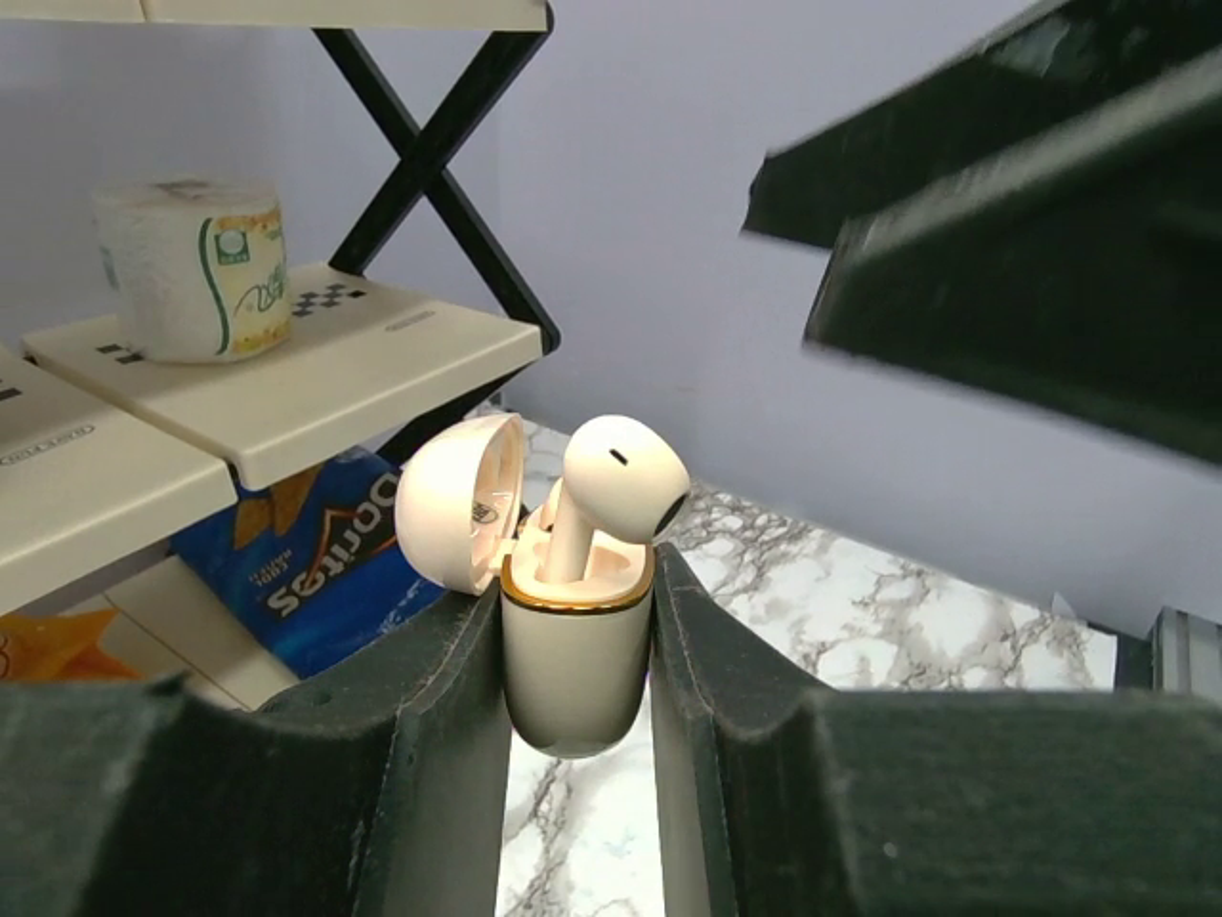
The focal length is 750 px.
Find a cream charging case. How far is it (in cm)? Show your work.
Pixel: (575, 635)
Opposite edges: (449, 428), (635, 717)
Size in pixels = √((635 - 449)² + (717 - 428)²) = 344 px
Actual size ≈ 5.1 cm
Distance from the camera = focal length · actual size / size in pixels = 750 · 5.1 / 344 = 11.1 cm
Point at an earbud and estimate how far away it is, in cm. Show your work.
Pixel: (625, 486)
Opposite edges: (560, 494), (672, 517)
Size in pixels = √((672 - 560)² + (517 - 494)²) = 114 px
Actual size ≈ 1.5 cm
Distance from the camera = focal length · actual size / size in pixels = 750 · 1.5 / 114 = 9.9 cm
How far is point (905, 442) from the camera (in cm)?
70.5
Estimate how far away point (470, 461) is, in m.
0.106
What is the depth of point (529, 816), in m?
0.458
